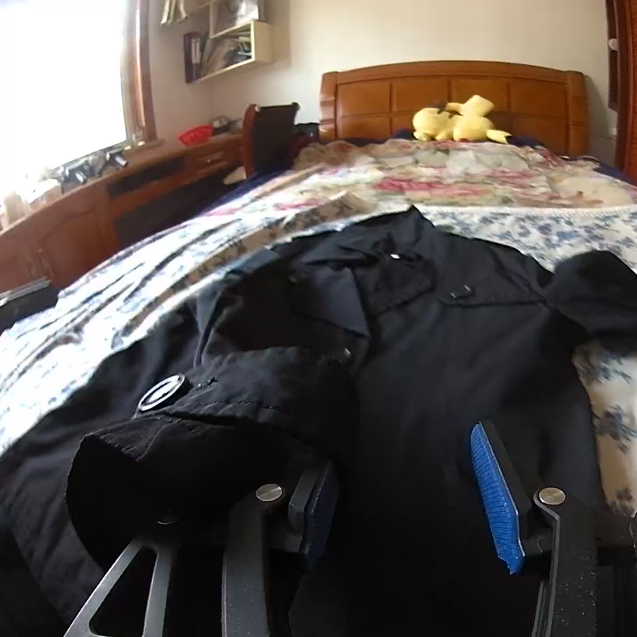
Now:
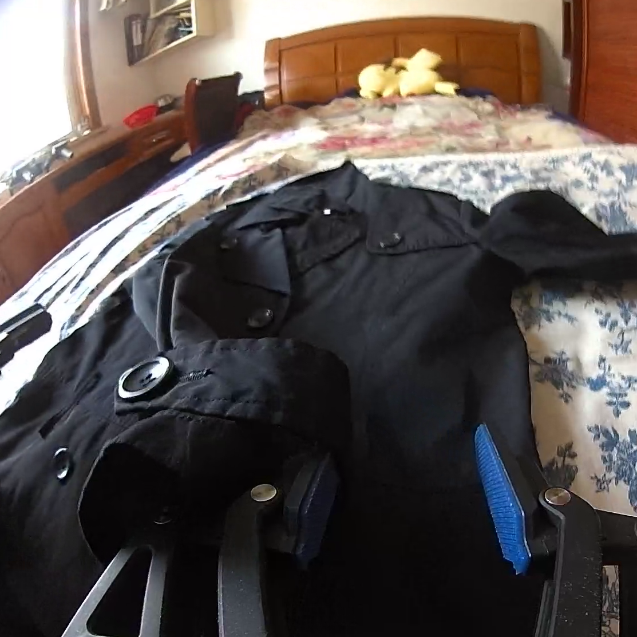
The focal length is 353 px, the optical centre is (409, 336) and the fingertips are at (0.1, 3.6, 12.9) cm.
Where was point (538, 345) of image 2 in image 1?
[598, 401]
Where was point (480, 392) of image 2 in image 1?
[554, 443]
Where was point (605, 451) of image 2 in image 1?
out of view
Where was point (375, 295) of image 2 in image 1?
[452, 345]
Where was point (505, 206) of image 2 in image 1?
[568, 268]
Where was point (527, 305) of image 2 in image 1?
[588, 362]
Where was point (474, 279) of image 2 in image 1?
[544, 337]
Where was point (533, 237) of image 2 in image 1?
[596, 300]
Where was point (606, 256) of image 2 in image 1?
out of view
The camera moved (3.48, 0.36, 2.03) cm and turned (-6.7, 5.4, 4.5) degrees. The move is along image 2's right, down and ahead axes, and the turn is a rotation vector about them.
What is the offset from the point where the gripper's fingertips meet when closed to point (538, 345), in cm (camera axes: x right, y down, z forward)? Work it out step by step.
In image 1: (598, 401)
Lens distortion: too large to triangulate
Depth: about 25.2 cm
Right of the camera: about 9.7 cm
Down from the camera: about 0.7 cm
From the fingertips = (right, down, depth) - fingertips = (9.7, 0.7, 25.2) - (0.1, 3.6, 12.9) = (9.6, -2.9, 12.3) cm
Between the fingers? no
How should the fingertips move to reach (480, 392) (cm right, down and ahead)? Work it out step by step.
In image 1: (554, 443)
Lens distortion: too large to triangulate
Depth: about 19.6 cm
Right of the camera: about 4.1 cm
Down from the camera: about 3.2 cm
From the fingertips = (right, down, depth) - fingertips = (4.1, 3.2, 19.6) - (0.1, 3.6, 12.9) = (4.0, -0.4, 6.7) cm
Between the fingers? no
